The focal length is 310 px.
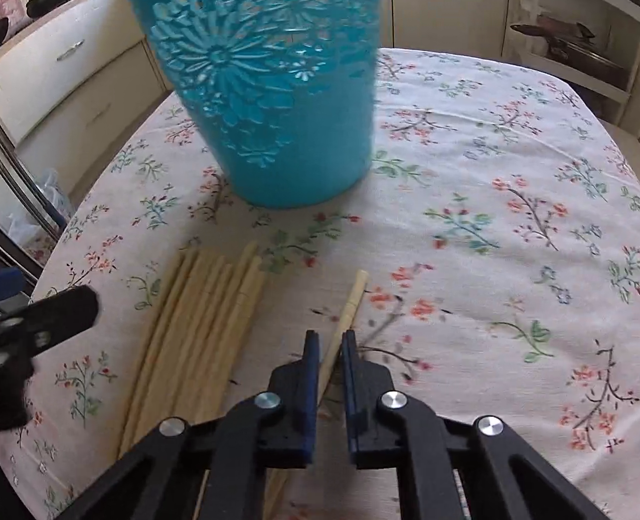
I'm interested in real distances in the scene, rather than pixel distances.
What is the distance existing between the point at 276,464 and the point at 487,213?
16.0cm

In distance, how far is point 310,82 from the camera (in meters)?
0.112

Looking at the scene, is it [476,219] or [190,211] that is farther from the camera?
[190,211]

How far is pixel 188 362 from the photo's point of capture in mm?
132

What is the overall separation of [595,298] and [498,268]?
0.063 m

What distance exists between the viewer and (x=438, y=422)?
0.065m

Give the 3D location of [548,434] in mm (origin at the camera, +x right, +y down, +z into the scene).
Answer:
(95, 73, 86)

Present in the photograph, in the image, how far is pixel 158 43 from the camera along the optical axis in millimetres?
93

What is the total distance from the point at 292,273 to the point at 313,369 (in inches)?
2.57

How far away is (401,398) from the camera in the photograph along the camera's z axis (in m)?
0.076

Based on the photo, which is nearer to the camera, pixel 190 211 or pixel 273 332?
pixel 273 332

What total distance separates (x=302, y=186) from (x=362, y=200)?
3.5 centimetres

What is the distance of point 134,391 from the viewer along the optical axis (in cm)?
12.5

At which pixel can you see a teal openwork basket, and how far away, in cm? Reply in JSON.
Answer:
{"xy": [272, 81], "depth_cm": 10.7}

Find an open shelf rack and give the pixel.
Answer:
(578, 45)

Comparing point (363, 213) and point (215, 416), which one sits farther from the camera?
point (363, 213)

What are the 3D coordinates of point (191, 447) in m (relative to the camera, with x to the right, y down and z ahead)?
(-0.032, 0.046, 0.061)

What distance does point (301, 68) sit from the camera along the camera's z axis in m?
0.105

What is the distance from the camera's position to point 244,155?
14.4 cm
